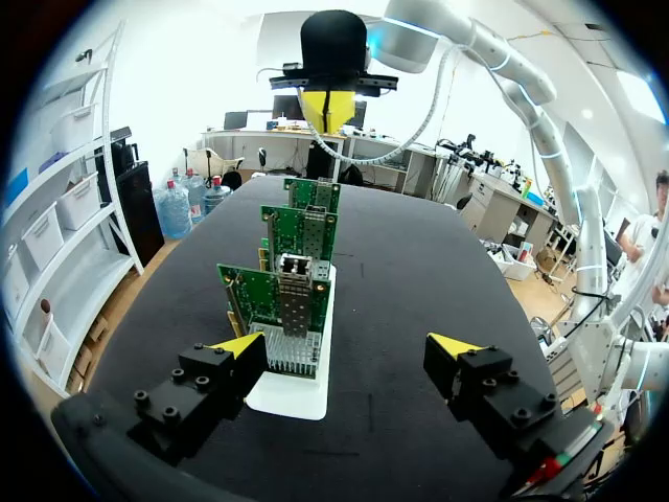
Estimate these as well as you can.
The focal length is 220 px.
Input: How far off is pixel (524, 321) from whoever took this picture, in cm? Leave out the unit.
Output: 30.6
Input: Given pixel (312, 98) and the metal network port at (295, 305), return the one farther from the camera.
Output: pixel (312, 98)
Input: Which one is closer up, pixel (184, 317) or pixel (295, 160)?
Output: pixel (184, 317)
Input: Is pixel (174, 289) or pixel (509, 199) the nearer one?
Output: pixel (174, 289)
